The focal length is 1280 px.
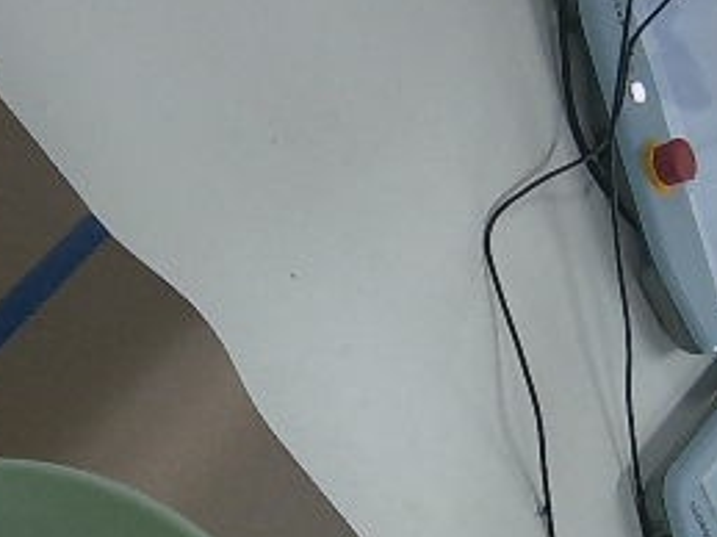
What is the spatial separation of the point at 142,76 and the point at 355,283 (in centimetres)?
15.1

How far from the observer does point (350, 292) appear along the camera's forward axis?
660mm

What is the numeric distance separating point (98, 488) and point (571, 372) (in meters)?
0.579

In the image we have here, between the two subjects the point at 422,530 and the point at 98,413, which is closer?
the point at 98,413

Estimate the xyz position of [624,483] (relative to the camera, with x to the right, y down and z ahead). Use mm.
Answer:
(164, 133, 787)

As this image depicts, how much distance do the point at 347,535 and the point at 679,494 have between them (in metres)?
0.353

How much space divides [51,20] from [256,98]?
0.115 meters

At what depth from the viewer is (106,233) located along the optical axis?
440 mm

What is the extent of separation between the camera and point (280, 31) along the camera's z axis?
2.196ft

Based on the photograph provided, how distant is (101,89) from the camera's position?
22.95 inches

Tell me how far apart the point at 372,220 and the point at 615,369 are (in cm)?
21.7

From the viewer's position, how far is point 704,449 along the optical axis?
31.61 inches

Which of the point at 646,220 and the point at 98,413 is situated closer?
the point at 98,413

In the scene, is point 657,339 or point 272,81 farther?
point 657,339

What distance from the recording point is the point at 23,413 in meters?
0.402

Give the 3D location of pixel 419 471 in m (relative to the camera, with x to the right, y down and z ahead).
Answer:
(0.032, 0.106, 0.664)

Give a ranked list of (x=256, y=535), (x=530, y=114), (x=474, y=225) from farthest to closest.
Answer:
(x=530, y=114) → (x=474, y=225) → (x=256, y=535)

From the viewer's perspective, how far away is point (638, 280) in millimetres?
848

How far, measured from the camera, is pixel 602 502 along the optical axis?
767 millimetres

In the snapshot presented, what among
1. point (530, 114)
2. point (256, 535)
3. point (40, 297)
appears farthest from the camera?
point (530, 114)

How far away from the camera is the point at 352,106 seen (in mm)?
694

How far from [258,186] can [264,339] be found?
0.076 m

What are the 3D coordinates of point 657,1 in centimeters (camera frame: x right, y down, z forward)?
(20.1, -17.9, 88.3)
